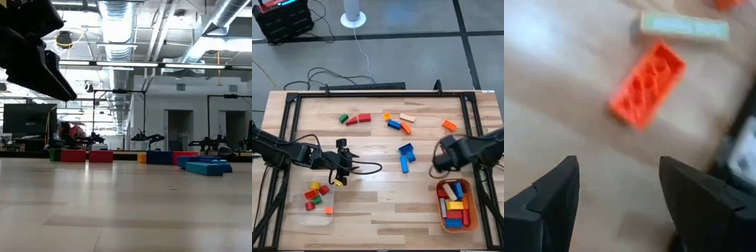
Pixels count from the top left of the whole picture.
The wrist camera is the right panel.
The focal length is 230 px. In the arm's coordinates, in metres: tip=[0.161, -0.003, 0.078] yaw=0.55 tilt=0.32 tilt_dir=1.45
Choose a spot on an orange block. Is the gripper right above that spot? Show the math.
Orange block: at (648, 84)
Spot straight below the gripper: (592, 137)
Error right in the picture: about 0.042 m
Error up in the picture: about 0.044 m
Picture right, in the arm's axes = (cos(yaw), sin(yaw)) = (cos(0.55), sin(0.55)) = (0.853, 0.523)
Picture up, in the arm's axes = (-sin(yaw), cos(yaw)) = (-0.523, 0.853)
Move = error right * picture right + error up * picture up = 0.042 * (0.853, 0.523) + 0.044 * (-0.523, 0.853) = (0.013, 0.059) m
New position = tip + move = (0.161, -0.003) + (0.013, 0.059) = (0.174, 0.056) m
Distance to move = sqrt(0.013^2 + 0.059^2) = 0.060 m
Lined up (within 0.02 m)? 0.060 >= 0.02, so no
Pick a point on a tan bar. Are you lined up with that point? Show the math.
Tan bar: at (683, 27)
Spot straight below the gripper: (592, 137)
Error right in the picture: about 0.073 m
Error up in the picture: about 0.092 m
Picture right, in the arm's axes = (cos(yaw), sin(yaw)) = (cos(0.55), sin(0.55)) = (0.853, 0.523)
Picture up, in the arm's axes = (-sin(yaw), cos(yaw)) = (-0.523, 0.853)
Move = error right * picture right + error up * picture up = 0.073 * (0.853, 0.523) + 0.092 * (-0.523, 0.853) = (0.014, 0.117) m
New position = tip + move = (0.161, -0.003) + (0.014, 0.117) = (0.175, 0.114) m
Distance to move = sqrt(0.014^2 + 0.117^2) = 0.118 m
Lined up (within 0.02 m)? 0.118 >= 0.02, so no
